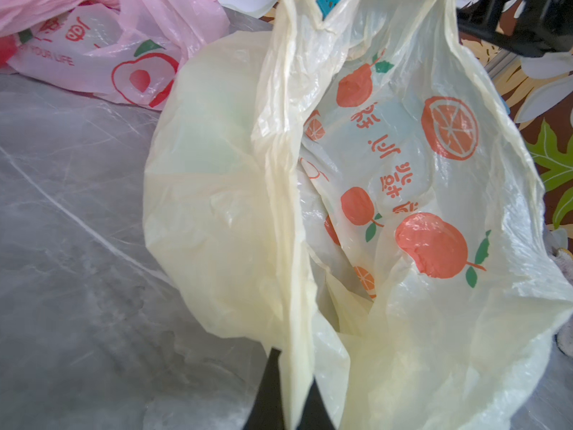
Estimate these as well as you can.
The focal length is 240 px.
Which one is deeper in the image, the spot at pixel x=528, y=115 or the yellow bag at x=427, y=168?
The spot at pixel x=528, y=115
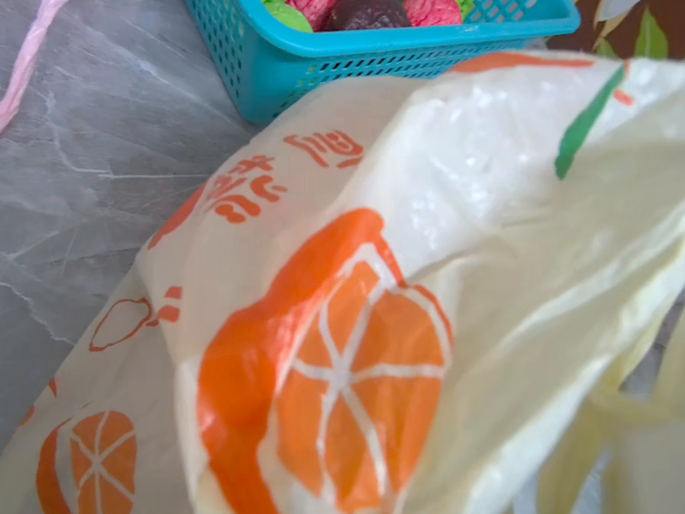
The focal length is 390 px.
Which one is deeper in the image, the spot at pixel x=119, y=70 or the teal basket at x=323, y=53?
The spot at pixel x=119, y=70
